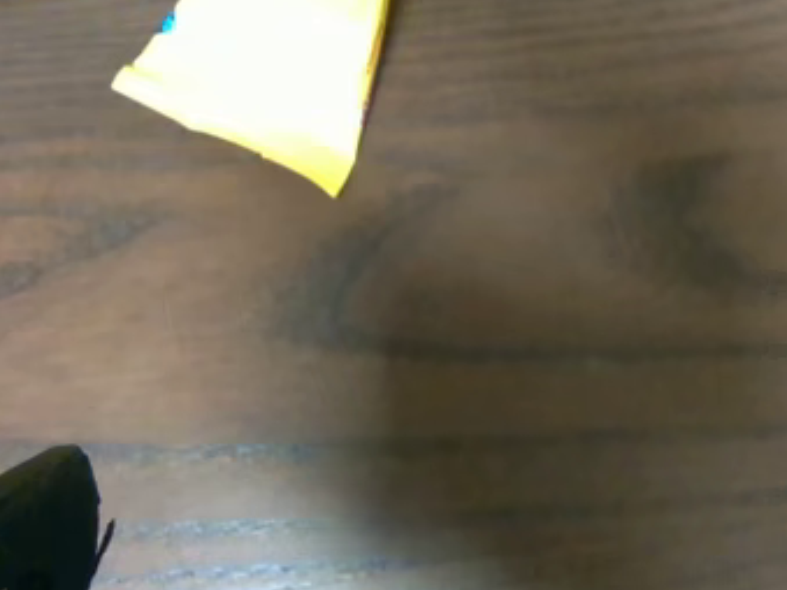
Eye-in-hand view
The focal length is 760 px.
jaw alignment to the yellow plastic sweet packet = 54 millimetres to the left, 26 millimetres up
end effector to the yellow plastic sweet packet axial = 131 millimetres
